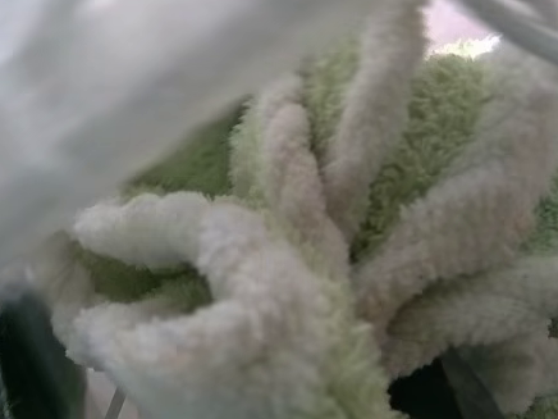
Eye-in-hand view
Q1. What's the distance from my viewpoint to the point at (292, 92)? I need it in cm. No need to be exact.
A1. around 7 centimeters

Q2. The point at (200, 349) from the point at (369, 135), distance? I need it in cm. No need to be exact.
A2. around 3 centimeters

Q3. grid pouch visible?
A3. no

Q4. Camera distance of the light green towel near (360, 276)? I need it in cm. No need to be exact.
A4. around 6 centimeters

